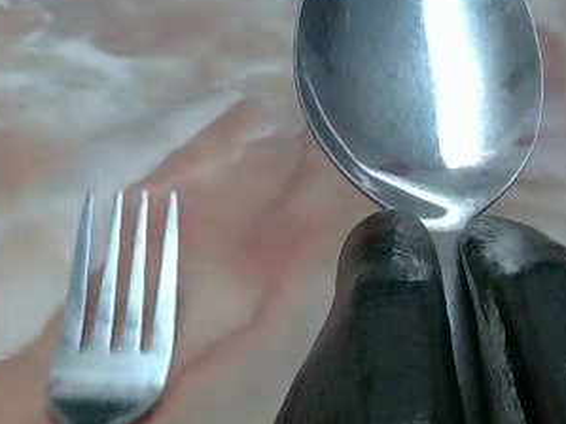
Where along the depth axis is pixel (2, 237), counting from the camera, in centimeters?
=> Its depth is about 19.1 centimeters.
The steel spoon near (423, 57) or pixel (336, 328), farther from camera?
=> The steel spoon near (423, 57) sits farther back.
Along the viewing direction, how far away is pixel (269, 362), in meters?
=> I'd say 0.164 meters.
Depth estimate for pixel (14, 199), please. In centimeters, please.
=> 20.1 centimeters from the camera.
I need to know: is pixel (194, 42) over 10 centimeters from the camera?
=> yes
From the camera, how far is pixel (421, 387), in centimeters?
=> 6.3 centimeters, roughly.
